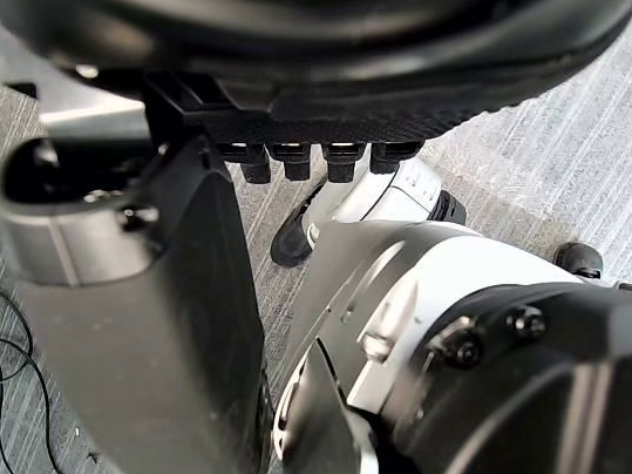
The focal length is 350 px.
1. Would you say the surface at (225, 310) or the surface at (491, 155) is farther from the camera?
The surface at (491, 155)
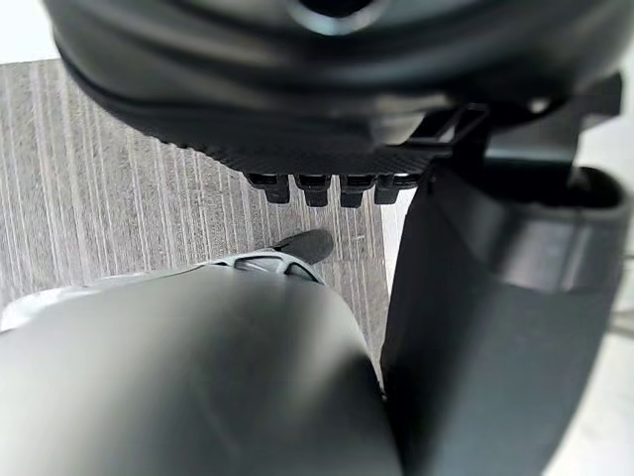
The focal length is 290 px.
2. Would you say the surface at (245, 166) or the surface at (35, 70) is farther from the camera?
The surface at (35, 70)
